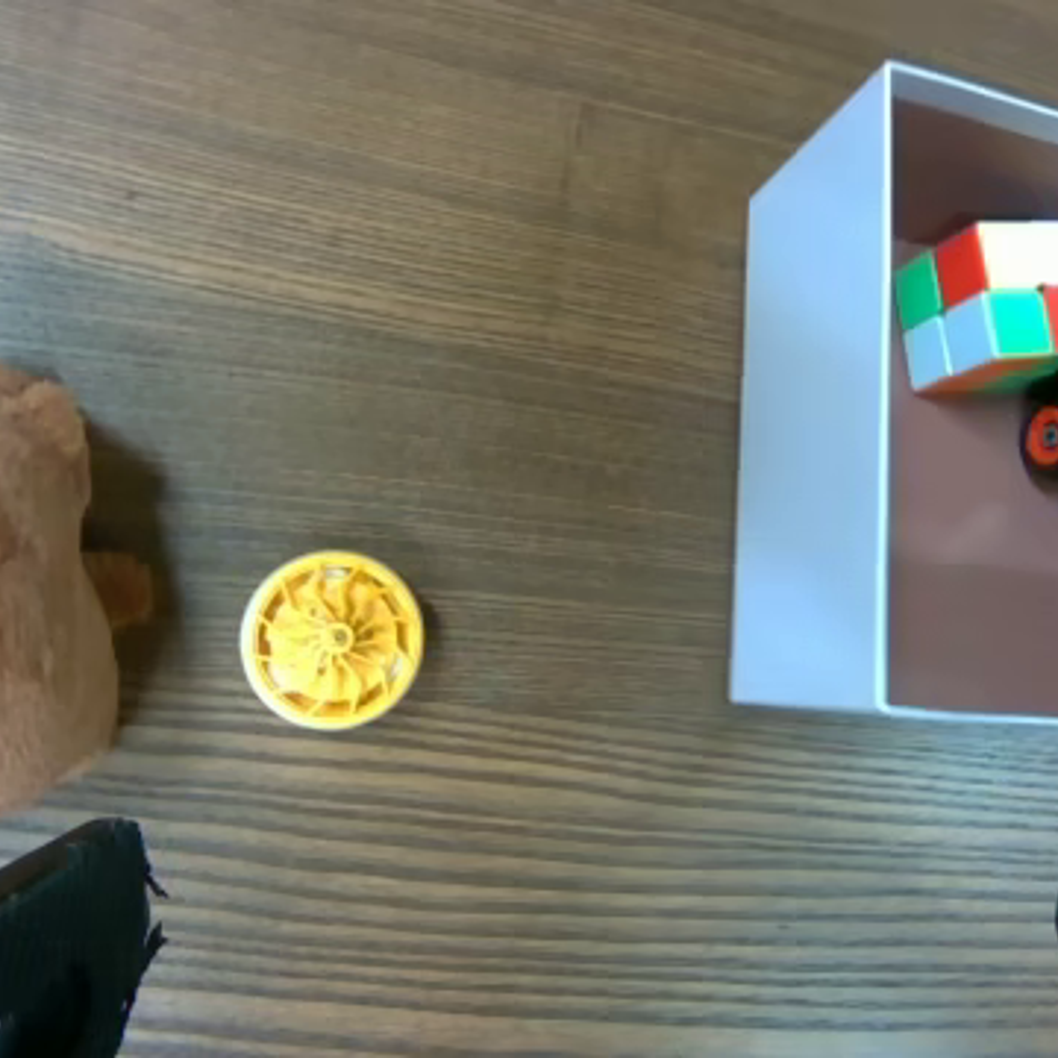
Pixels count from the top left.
| grip width for the yellow disc located at (330, 618) | 50 mm |
